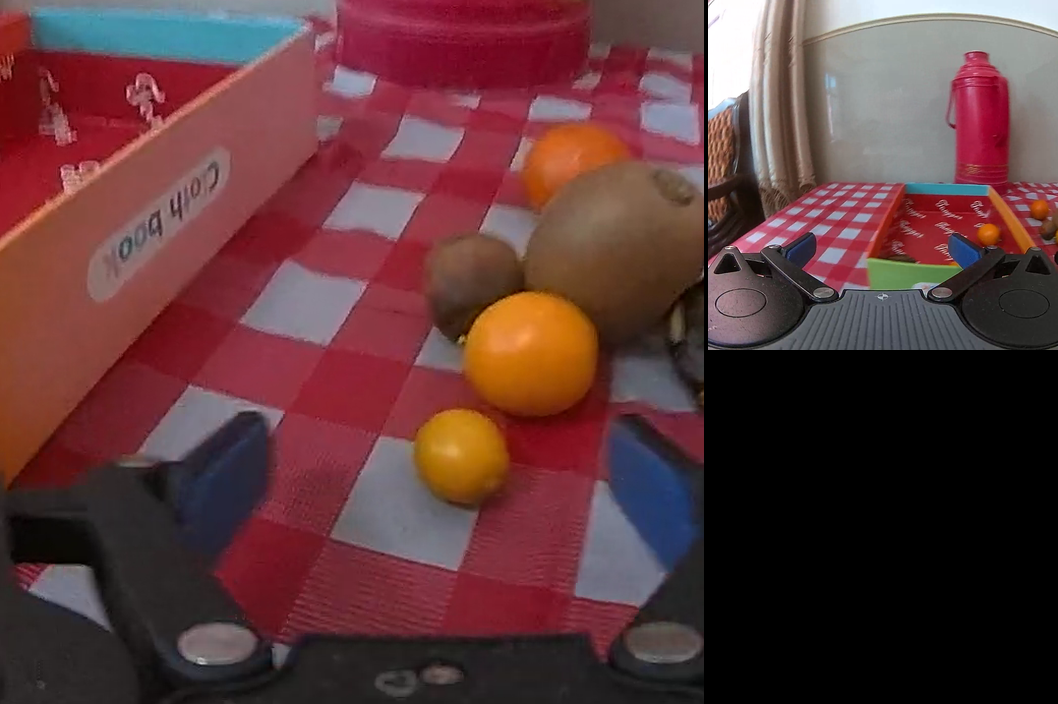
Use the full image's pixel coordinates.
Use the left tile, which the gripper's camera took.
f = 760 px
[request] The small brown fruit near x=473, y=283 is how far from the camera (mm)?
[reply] 205 millimetres.
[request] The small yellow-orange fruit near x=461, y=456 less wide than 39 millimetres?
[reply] Yep.
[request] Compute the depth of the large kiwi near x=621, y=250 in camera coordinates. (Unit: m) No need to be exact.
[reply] 0.19 metres.
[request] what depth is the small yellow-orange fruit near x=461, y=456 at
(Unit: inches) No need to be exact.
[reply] 6 inches.
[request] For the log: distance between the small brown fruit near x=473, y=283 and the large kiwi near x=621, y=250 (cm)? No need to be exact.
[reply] 4 centimetres.
